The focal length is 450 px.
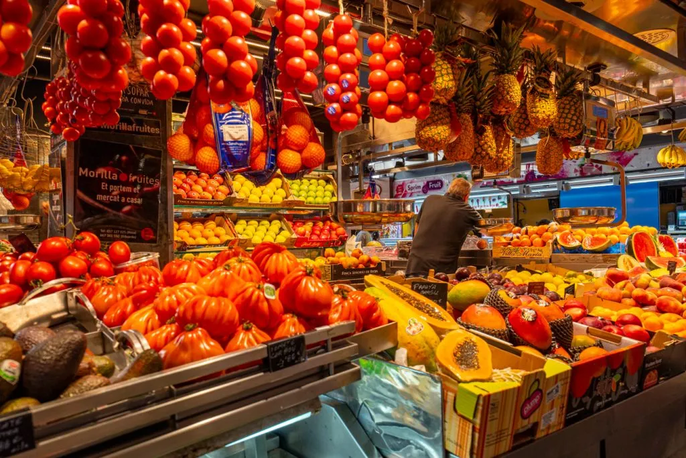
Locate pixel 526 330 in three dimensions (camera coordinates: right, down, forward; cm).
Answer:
(73, 41, 181)

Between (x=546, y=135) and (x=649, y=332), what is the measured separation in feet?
8.15

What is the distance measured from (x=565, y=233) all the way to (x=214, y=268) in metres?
4.66

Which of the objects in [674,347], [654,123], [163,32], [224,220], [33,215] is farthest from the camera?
[654,123]

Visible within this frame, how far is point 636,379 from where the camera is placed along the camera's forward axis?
1.93m

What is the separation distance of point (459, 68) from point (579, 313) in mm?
1678

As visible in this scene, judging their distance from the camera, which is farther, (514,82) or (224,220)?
(224,220)

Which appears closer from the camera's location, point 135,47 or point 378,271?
point 135,47

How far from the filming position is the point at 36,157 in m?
4.61

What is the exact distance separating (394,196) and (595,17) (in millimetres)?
11916

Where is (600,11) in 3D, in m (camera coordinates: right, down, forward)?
(2.15, -1.82, 3.79)

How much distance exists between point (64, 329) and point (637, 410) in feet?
7.31

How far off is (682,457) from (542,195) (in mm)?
11226

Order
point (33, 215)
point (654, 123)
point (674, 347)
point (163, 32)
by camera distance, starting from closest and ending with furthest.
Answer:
point (163, 32) < point (674, 347) < point (33, 215) < point (654, 123)

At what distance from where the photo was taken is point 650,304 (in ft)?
9.18

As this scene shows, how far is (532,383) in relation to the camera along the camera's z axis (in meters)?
1.44

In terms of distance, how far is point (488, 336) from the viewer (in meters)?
1.73

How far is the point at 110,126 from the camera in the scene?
2592 mm

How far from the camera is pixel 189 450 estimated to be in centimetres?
102

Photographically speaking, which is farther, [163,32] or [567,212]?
[567,212]

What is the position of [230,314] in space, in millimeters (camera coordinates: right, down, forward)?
(-305, 233, 1233)

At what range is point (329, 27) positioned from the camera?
2.27 m

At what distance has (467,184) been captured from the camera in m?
5.03
